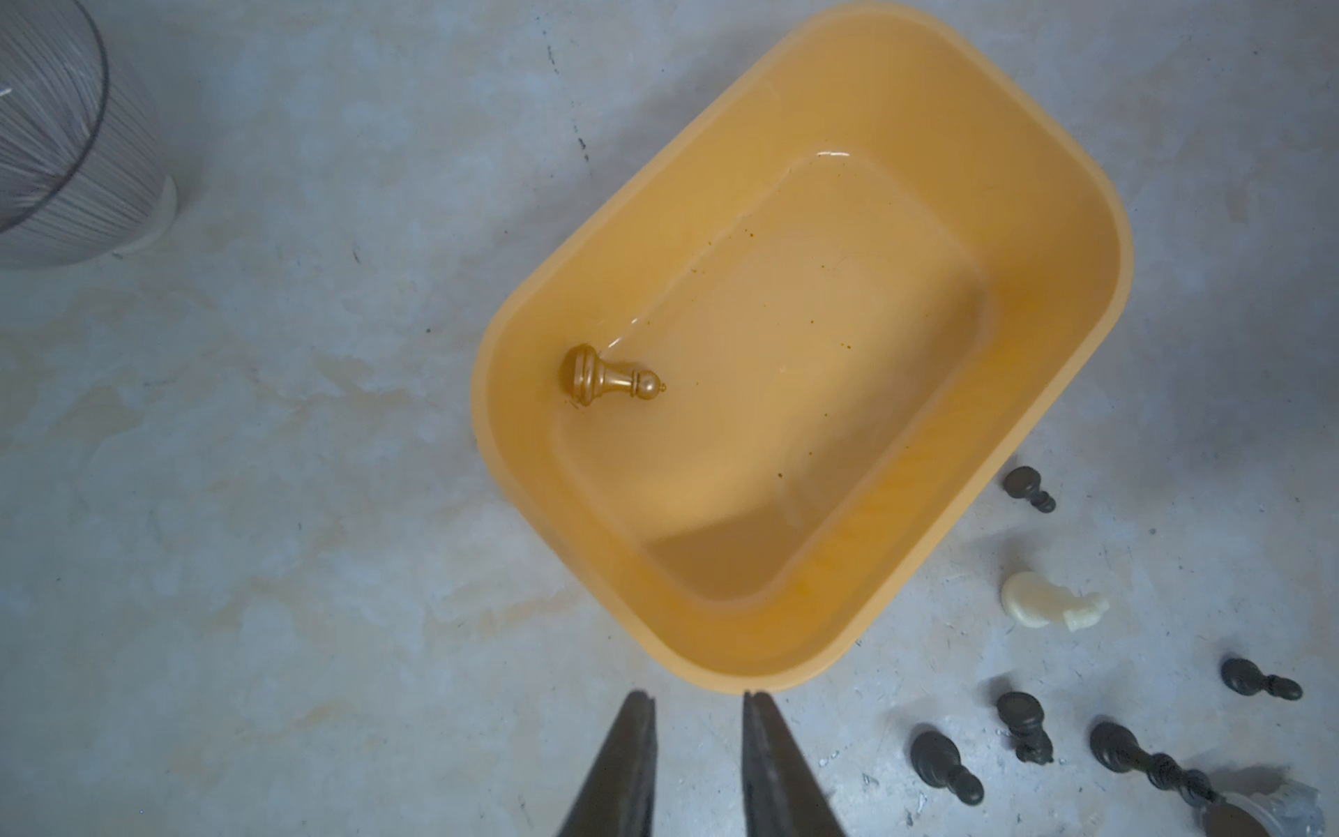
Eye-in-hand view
The yellow storage box has a width of 16 cm.
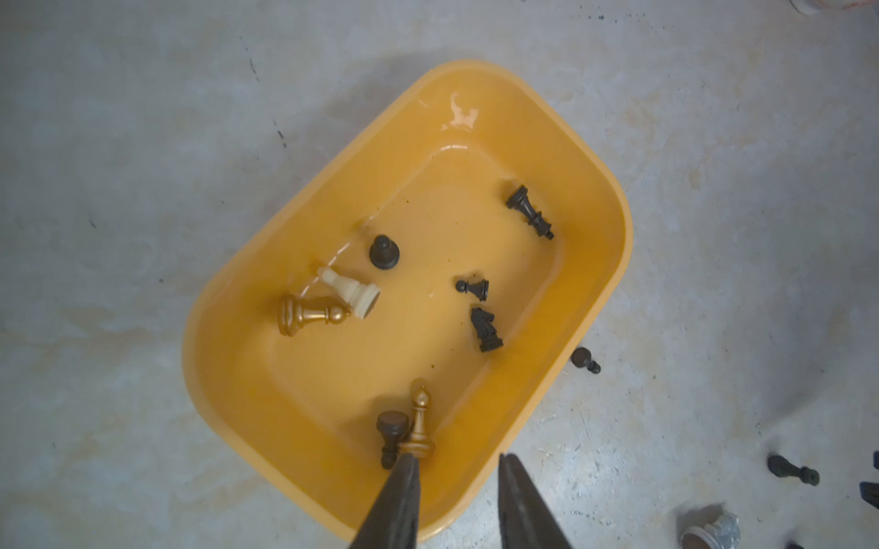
The box has a width of 16 cm.
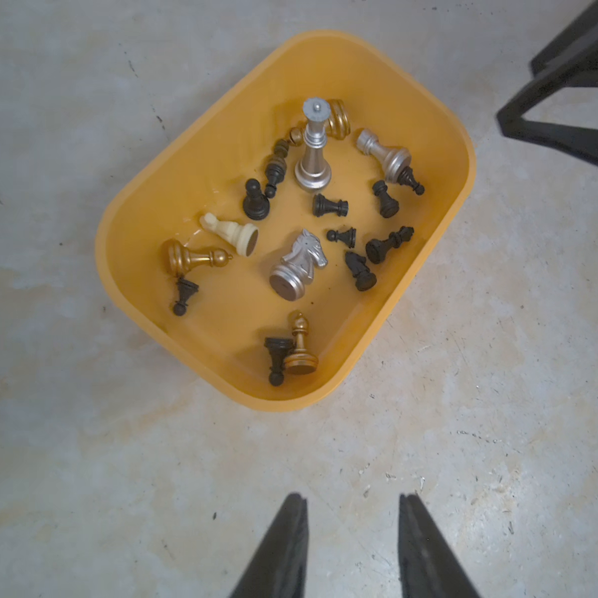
The silver knight has a width of 3 cm.
